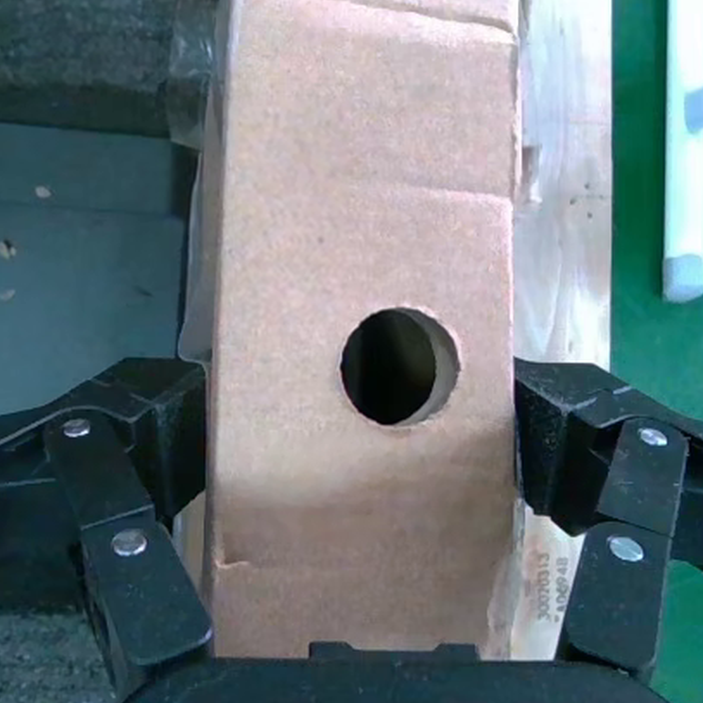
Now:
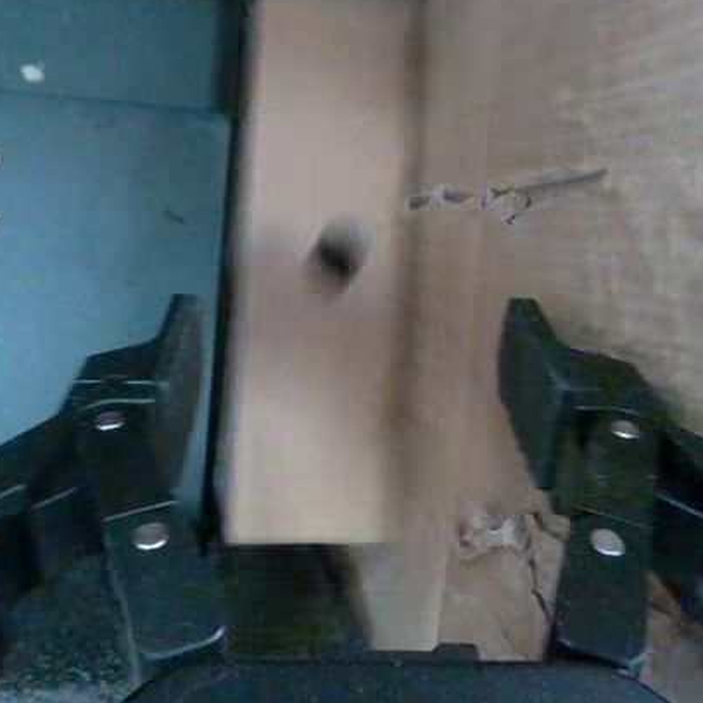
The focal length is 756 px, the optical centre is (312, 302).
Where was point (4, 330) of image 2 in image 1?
[16, 377]
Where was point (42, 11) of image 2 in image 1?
[49, 149]
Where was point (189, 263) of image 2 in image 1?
[155, 325]
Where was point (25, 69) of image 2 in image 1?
[37, 189]
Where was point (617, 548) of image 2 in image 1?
on the gripper
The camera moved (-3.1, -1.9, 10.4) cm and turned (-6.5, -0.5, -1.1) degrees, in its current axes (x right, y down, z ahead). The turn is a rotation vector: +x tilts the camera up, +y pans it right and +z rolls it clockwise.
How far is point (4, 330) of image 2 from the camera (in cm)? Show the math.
Same point in image 1: (16, 377)
Lens distortion: small
Without the rotation = (16, 377) rotated by (6.5, 0.5, 1.1) degrees = (24, 285)
Shift in y = 285 - 330 = -45 px
Pixels from centre = 285 - 302 = -17 px
Depth = (focal length · move down - pixels from centre · move ahead) / shift = (756 · (-1.9) - (-17) · 10.4) / (-45) = (-1436.4 - (-176.8)) / (-45) = -1259.6 / (-45) = 28.0 cm
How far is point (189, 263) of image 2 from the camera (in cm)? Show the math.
Same point in image 1: (155, 325)
Lens distortion: small
Without the rotation = (155, 325) rotated by (6.5, 0.5, 1.1) degrees = (162, 236)
Shift in x = 162 - 189 = -27 px
Pixels from centre = 162 - 312 = -150 px
Depth = (focal length · move right - pixels from centre · move ahead) / shift = (756 · (-3.1) - (-150) · 10.4) / (-27) = (-2343.6 - (-1560)) / (-27) = -783.6 / (-27) = 29.0 cm
